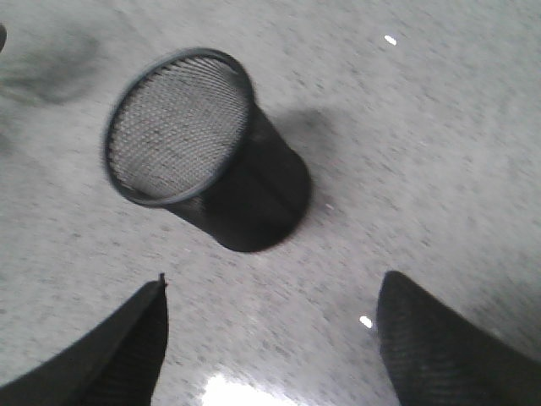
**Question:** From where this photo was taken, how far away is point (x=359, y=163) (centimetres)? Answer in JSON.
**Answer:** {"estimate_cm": 26.9}

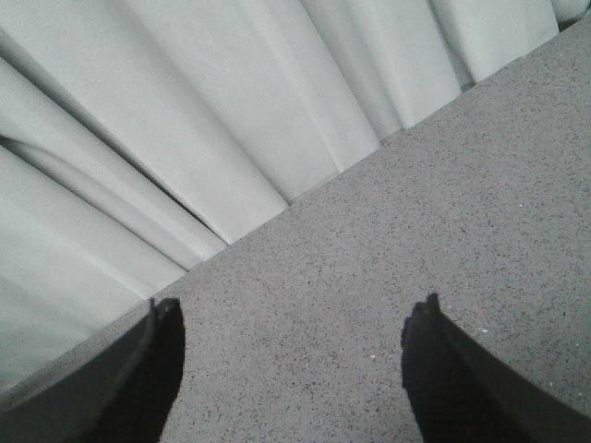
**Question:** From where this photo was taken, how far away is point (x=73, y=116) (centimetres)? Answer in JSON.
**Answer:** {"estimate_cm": 47.7}

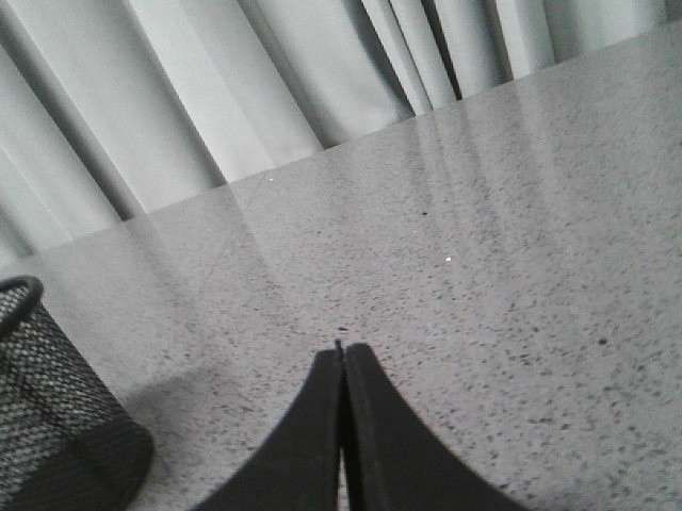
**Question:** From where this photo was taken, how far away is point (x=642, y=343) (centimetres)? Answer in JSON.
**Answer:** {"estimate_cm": 19.9}

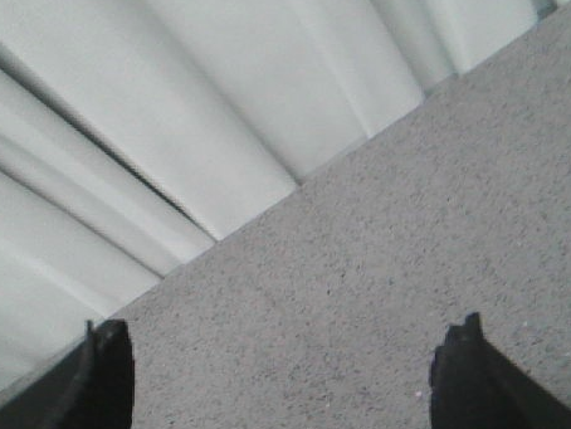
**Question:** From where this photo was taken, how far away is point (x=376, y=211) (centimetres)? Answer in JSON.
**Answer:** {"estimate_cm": 58.0}

